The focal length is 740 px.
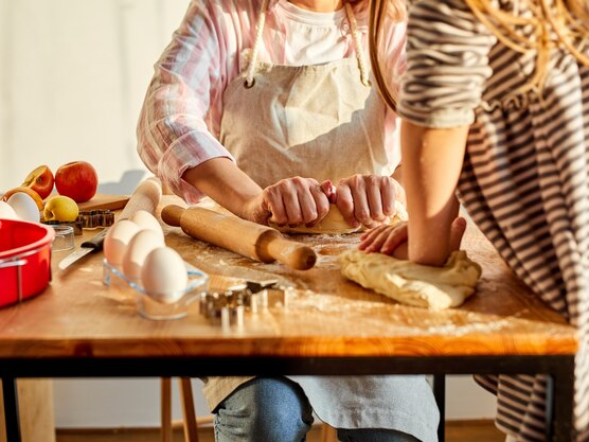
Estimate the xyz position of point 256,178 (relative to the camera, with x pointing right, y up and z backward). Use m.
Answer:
(-0.09, 0.10, -1.67)

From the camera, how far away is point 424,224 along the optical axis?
866mm

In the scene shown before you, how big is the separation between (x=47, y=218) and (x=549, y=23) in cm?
90

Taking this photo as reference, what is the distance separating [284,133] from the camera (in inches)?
65.3

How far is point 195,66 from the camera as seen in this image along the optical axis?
1.58 metres

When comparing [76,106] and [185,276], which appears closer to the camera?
[185,276]

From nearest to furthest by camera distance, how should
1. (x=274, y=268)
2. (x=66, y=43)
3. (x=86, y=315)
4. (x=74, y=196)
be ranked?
(x=86, y=315)
(x=274, y=268)
(x=74, y=196)
(x=66, y=43)

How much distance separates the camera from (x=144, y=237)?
0.86 m

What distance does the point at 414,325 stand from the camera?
2.51ft

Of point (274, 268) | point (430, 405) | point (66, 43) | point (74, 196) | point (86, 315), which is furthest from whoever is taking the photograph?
point (66, 43)

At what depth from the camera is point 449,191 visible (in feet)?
2.76

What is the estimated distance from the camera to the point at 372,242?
3.31 ft

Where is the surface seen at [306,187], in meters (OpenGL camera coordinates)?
(0.02, 0.05, -1.19)

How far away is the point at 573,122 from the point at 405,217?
20.3 inches

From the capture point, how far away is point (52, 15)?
2.31 m

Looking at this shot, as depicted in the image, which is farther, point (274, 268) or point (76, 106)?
point (76, 106)

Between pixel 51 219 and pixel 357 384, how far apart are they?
0.59 metres

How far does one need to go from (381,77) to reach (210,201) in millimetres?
515

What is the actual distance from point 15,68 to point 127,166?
47 cm

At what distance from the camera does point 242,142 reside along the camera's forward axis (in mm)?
1681

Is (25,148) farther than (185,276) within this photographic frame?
Yes

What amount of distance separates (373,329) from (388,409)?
417 millimetres

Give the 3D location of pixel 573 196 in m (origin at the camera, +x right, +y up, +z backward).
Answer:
(0.30, 0.03, -0.80)
